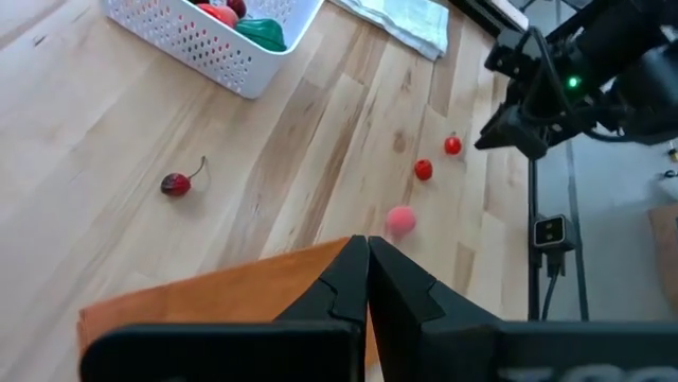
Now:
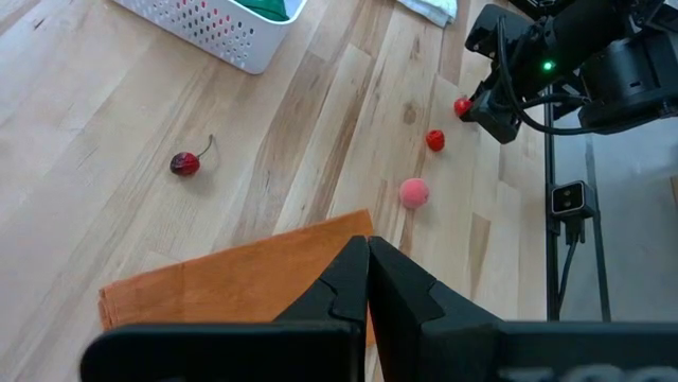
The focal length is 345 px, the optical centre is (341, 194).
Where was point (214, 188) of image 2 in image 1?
[203, 209]
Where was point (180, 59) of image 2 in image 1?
[177, 81]
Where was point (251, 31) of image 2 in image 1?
[249, 59]
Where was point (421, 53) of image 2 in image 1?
[412, 85]
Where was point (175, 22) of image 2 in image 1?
[175, 46]
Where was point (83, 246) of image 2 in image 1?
[66, 264]
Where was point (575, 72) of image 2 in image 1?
moved
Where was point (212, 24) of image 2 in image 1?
[211, 50]
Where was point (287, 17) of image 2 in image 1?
[285, 47]
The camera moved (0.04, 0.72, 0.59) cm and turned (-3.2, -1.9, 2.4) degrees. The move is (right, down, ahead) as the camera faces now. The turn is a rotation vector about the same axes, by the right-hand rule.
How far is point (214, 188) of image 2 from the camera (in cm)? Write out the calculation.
In image 1: (203, 209)
Lens distortion: small
Corrected for the turn = (203, 209) rotated by (3.2, 1.9, -2.4) degrees = (217, 195)
Parallax in y = 195 - 188 = 7 px, too small to triangulate
Depth: about 30.7 cm
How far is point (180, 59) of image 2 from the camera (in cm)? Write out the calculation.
In image 1: (177, 81)
Lens distortion: small
Corrected for the turn = (177, 81) rotated by (3.2, 1.9, -2.4) degrees = (183, 68)
Parallax in y = 68 - 59 = 9 px, too small to triangulate
Depth: about 33.3 cm
